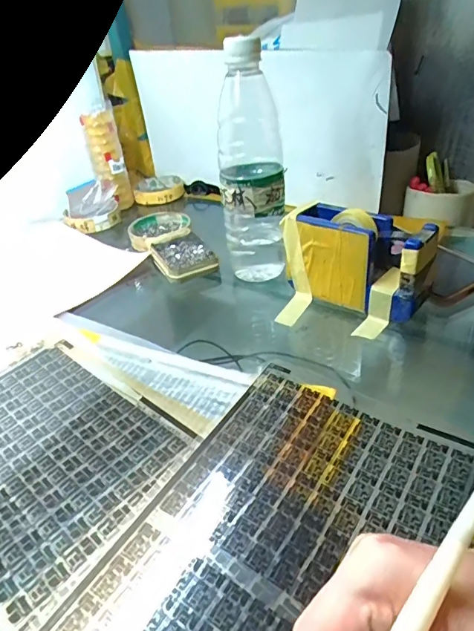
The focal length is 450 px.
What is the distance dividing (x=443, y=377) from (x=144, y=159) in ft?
2.02

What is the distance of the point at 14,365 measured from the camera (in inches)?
15.73

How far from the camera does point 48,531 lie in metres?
0.26

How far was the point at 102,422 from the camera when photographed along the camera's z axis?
13.10 inches

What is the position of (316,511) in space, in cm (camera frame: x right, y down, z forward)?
(4.5, 11.3, 25.8)

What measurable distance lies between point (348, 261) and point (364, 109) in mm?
240

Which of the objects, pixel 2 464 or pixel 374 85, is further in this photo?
pixel 374 85

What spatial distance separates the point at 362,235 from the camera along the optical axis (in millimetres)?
387

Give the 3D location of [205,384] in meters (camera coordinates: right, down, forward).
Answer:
(-0.025, 0.054, 0.356)

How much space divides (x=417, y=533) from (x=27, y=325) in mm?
387

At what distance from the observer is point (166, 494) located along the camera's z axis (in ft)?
0.90

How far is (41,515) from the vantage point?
27.4cm

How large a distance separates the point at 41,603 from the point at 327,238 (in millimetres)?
336

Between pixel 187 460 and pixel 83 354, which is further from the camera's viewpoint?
pixel 83 354

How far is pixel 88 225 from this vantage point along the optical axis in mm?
669

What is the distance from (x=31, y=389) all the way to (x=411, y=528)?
0.30 metres

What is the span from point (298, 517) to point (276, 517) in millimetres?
13

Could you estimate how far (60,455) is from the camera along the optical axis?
1.021 ft

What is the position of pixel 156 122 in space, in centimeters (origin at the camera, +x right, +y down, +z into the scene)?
(-13.7, -32.9, 76.8)

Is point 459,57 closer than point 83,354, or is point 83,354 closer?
point 83,354

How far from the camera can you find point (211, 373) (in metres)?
0.37

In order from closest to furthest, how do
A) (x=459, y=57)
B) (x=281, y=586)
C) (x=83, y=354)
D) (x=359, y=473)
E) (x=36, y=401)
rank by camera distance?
(x=281, y=586)
(x=359, y=473)
(x=36, y=401)
(x=83, y=354)
(x=459, y=57)

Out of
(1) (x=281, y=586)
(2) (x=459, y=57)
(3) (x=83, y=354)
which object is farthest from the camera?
(2) (x=459, y=57)
